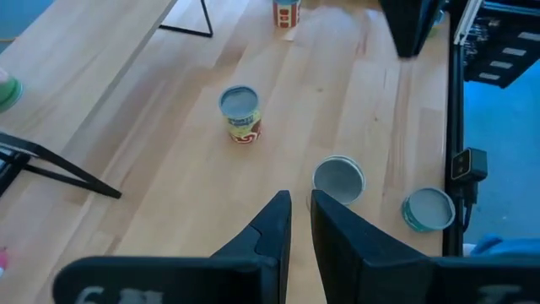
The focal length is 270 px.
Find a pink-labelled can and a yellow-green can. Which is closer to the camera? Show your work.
Pink-labelled can: pixel (285, 22), depth: about 61.9 cm
Yellow-green can: pixel (239, 100), depth: about 44.3 cm
Compare the depths: 44.3 < 61.9
Answer: yellow-green can
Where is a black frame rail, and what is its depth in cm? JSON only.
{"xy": [19, 150], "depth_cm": 30.6}
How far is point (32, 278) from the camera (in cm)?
40.3
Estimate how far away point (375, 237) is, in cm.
6.7
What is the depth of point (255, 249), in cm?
6.1
